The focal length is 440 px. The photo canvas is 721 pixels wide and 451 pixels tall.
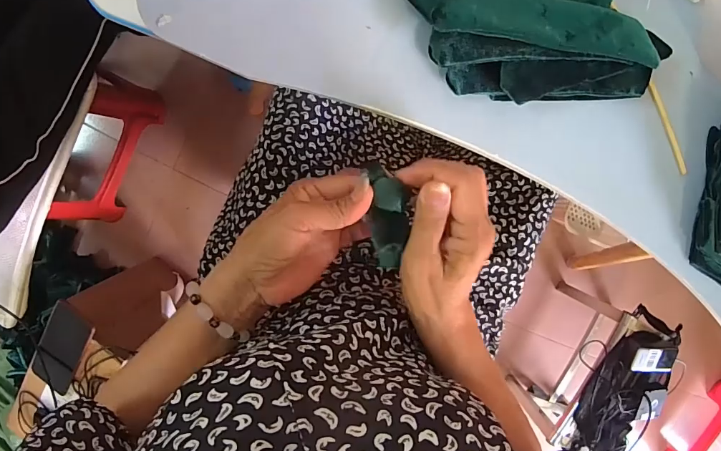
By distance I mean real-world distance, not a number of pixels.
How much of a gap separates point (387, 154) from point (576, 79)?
1.064ft

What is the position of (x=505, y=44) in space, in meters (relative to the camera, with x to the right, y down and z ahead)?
(0.102, -0.124, 0.276)

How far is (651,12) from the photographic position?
313mm

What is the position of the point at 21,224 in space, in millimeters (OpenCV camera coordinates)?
(-552, 10, 566)

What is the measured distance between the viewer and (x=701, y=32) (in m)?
0.32

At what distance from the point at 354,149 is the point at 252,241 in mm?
298

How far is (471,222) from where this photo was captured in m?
0.28

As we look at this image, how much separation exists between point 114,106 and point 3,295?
1.478 feet

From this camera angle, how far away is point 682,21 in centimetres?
31.5

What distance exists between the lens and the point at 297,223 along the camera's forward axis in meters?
0.29

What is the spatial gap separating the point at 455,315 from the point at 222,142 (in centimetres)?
78.1

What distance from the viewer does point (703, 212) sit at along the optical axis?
0.32 meters

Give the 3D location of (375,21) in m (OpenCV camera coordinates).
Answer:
(0.011, -0.149, 0.297)

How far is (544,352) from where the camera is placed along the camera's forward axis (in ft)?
3.64

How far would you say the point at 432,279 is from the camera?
294 mm

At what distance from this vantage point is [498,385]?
355mm
